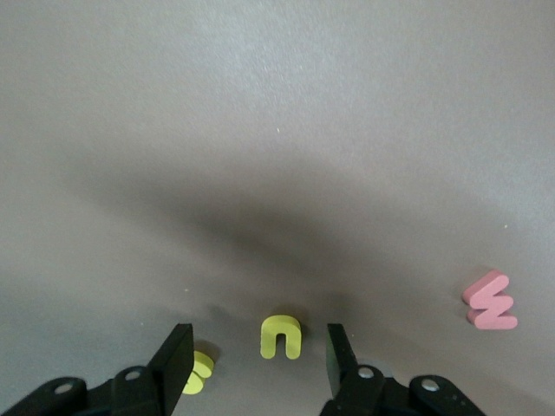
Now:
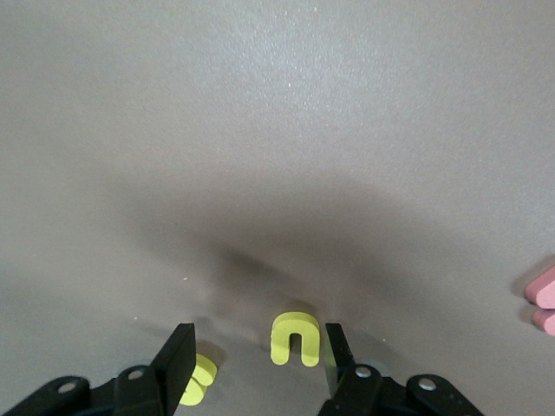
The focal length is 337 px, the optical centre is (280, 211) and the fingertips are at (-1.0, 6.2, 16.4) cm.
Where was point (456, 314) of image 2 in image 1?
[410, 313]
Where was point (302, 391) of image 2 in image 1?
[286, 379]
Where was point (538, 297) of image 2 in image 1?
[471, 300]
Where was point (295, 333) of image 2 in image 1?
[281, 333]
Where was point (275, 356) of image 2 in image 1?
[264, 352]
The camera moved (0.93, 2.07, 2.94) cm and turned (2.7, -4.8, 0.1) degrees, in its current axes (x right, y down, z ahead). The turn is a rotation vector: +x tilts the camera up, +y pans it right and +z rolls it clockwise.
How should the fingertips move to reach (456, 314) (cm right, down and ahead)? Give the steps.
Match in image 1: (410, 313)
Lens distortion: small
Without the rotation = (410, 313) rotated by (-2.7, 4.8, -0.1) degrees = (446, 335)
Disparity in y = 335 - 314 = 21 px
Pixels from centre = 335 - 211 = 124 px
Depth = (focal length · move down - pixels from centre · move ahead) / disparity = (337 · 2.07 - 124 · 2.94) / 21 = (697.59 - 364.56) / 21 = 333.03 / 21 = 15.9 cm
Right of the camera = (x - centre x) · depth / focal length = (456 - 280) · 15.9 / 337 = 8.3 cm
Down from the camera = (y - centre y) · depth / focal length = (314 - 211) · 15.9 / 337 = 4.9 cm
From the fingertips = (right, down, depth) - fingertips = (8.3, 4.9, 15.9) - (-1.0, 6.2, 16.4) = (9.3, -1.3, -0.5) cm
Between the fingers? no
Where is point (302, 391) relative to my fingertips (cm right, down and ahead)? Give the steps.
Match in image 1: (286, 379)
Lens distortion: small
Without the rotation = (286, 379) rotated by (-2.7, 4.8, -0.1) degrees = (315, 400)
Disparity in x = 315 - 302 = 13 px
Pixels from centre = 315 - 280 = 35 px
Depth = (focal length · move right - pixels from centre · move ahead) / disparity = (337 · 0.93 - 35 · 2.94) / 13 = (313.41 - 102.9) / 13 = 210.51 / 13 = 16.2 cm
Right of the camera = (x - centre x) · depth / focal length = (302 - 280) · 16.2 / 337 = 1.1 cm
Down from the camera = (y - centre y) · depth / focal length = (391 - 211) · 16.2 / 337 = 8.7 cm
From the fingertips = (right, down, depth) - fingertips = (1.1, 8.7, 16.2) - (-1.0, 6.2, 16.4) = (2.1, 2.5, -0.2) cm
Between the fingers? no
